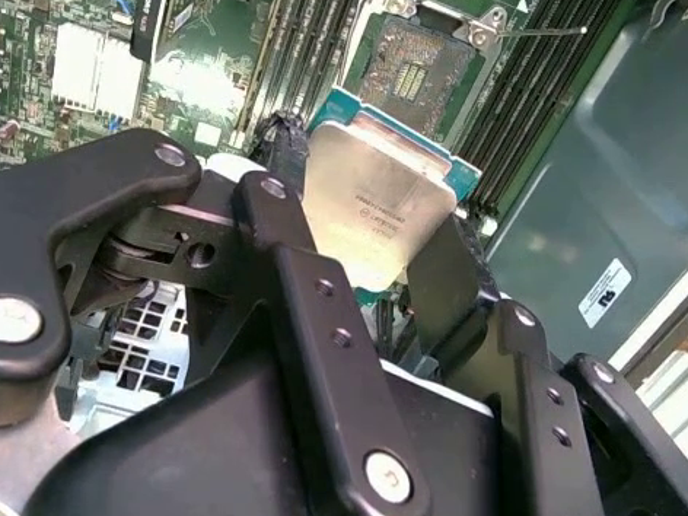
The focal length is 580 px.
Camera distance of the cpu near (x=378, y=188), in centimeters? The cpu near (x=378, y=188) is at a depth of 14.9 cm.
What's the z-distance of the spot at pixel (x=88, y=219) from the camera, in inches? Seen from the camera, the spot at pixel (x=88, y=219) lies at a depth of 3.3 in.
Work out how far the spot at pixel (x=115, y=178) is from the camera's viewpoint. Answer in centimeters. The distance from the camera to the spot at pixel (x=115, y=178) is 9.2 cm.
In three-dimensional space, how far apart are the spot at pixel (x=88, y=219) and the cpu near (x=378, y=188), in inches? The cpu near (x=378, y=188) lies at a distance from the spot at pixel (x=88, y=219) of about 3.2 in.
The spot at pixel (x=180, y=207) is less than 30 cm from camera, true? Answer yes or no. Yes.
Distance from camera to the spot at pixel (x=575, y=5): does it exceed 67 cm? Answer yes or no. No.
